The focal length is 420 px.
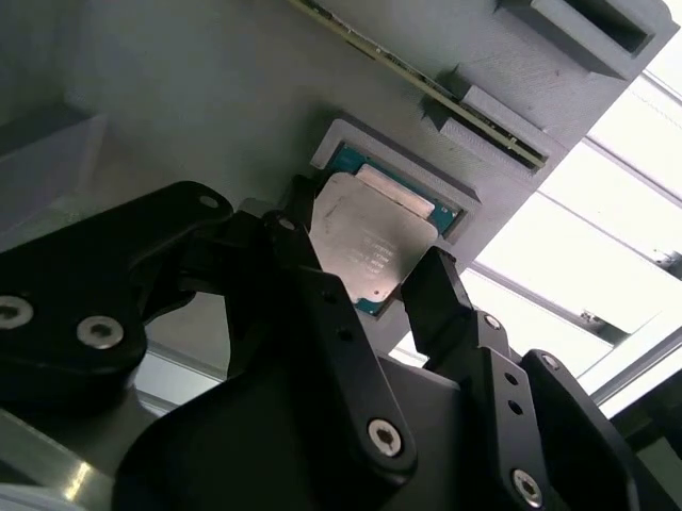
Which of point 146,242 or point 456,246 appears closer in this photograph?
point 146,242

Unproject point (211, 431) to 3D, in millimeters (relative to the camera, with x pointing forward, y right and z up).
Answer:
(61, -19, -26)

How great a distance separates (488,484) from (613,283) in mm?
146

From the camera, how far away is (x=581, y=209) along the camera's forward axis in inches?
6.31

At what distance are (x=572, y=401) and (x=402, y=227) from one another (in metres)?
0.072

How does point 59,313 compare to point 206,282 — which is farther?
point 206,282

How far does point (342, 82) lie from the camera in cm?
13.4

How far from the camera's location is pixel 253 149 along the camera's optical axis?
147 millimetres

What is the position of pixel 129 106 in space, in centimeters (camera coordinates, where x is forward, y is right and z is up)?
(14.1, -7.1, 4.9)

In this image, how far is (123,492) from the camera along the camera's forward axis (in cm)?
5.2

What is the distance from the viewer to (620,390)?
207 mm

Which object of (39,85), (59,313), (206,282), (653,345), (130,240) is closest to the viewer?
(59,313)

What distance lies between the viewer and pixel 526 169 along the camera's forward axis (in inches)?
4.80

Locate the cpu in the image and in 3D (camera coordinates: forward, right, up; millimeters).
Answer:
(374,240), at (149, 12, 4)

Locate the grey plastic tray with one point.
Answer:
[193, 97]

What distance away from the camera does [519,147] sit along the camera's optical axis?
111mm

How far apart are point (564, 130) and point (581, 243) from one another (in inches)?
2.05

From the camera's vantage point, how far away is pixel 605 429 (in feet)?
0.312

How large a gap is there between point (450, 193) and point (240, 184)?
0.074 meters
